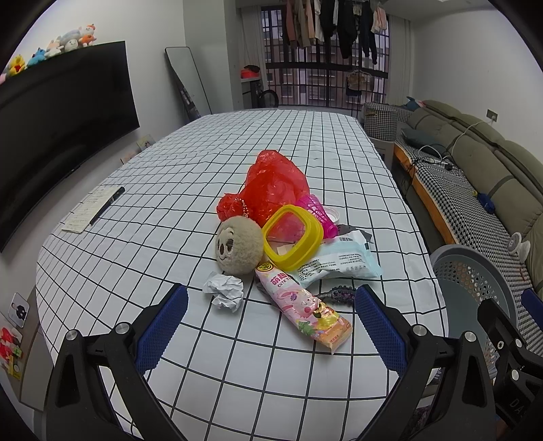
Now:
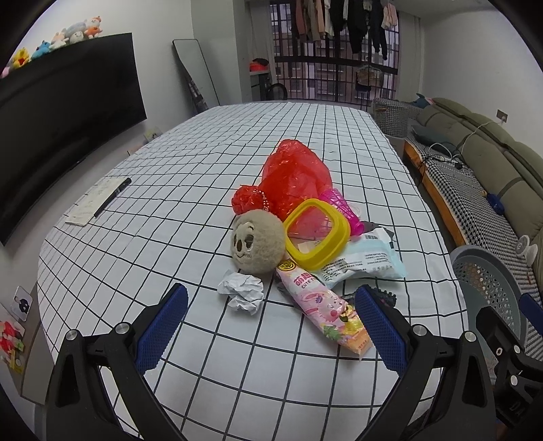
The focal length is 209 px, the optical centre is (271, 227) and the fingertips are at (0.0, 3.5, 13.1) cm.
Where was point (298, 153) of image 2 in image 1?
[275, 162]
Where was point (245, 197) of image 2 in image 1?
[228, 205]
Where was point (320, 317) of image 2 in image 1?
[294, 313]
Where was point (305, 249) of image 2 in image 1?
[283, 251]
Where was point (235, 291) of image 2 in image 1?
[217, 290]
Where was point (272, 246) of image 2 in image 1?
[249, 248]
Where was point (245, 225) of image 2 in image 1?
[226, 230]
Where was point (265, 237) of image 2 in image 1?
[243, 241]
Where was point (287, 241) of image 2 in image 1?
[266, 244]
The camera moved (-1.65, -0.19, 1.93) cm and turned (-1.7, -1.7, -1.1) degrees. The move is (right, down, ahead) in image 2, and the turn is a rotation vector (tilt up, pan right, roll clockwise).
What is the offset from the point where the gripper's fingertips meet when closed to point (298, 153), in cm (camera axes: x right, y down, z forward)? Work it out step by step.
Same point in image 1: (275, 162)
Lens distortion: too large to triangulate
Depth ≈ 21.9 cm
Right of the camera ≈ 3.0 cm
Down from the camera ≈ -8.2 cm
Offset = (right, down, depth) - fingertips = (3.0, -8.2, 21.9) - (0.0, 3.5, 13.1) = (3.0, -11.7, 8.8) cm
Would closing now pinch that exact spot? no
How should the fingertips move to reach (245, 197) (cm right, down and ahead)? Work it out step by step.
Same point in image 1: (228, 205)
Lens distortion: too large to triangulate
Depth ≈ 24.2 cm
Right of the camera = (x - centre x) × depth / focal length = (245 - 271) × 24.2 / 209 = -3.0 cm
Down from the camera = (y - centre y) × depth / focal length = (197 - 227) × 24.2 / 209 = -3.5 cm
Offset = (right, down, depth) - fingertips = (-3.0, -3.5, 24.2) - (0.0, 3.5, 13.1) = (-3.0, -7.0, 11.1) cm
Would closing now pinch that exact spot? no
